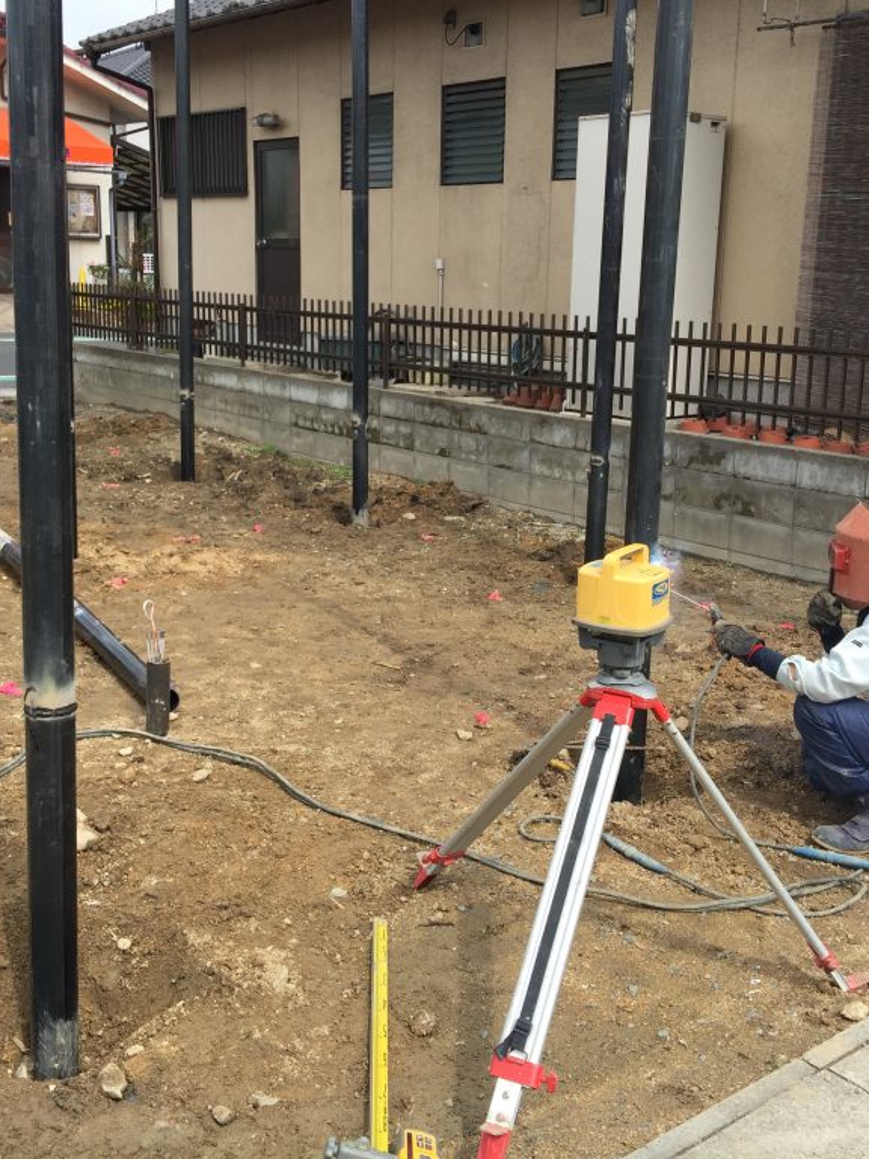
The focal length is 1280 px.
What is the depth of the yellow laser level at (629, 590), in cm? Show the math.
Edges: (575, 589), (671, 589)
True size ≈ 24.7 cm
Apparent size = 671 - 575 = 96 px
Distance = focal length * true size / apparent size = 1280 * 24.7 / 96 = 329.3 cm
